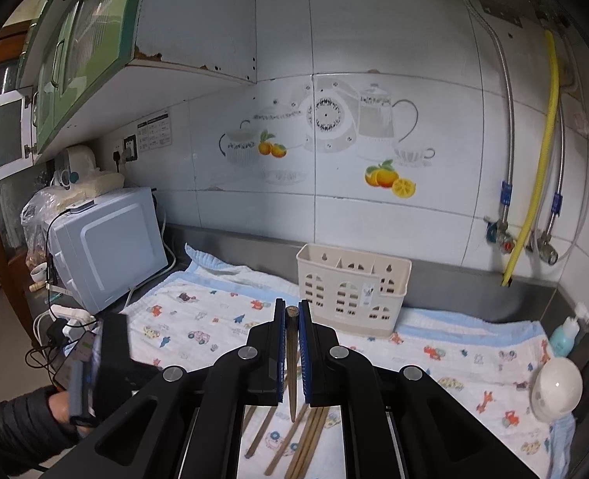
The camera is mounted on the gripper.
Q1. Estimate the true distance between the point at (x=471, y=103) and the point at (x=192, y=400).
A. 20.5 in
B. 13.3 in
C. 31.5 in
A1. A

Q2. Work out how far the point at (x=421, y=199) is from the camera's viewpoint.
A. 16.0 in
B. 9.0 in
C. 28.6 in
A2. A

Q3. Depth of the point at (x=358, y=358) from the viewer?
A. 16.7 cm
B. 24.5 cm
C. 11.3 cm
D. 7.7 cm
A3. D

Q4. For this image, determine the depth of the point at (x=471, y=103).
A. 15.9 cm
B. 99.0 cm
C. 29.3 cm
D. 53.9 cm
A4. C

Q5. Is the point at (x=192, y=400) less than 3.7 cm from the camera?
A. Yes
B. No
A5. B

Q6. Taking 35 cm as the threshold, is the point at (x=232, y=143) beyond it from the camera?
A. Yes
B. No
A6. A

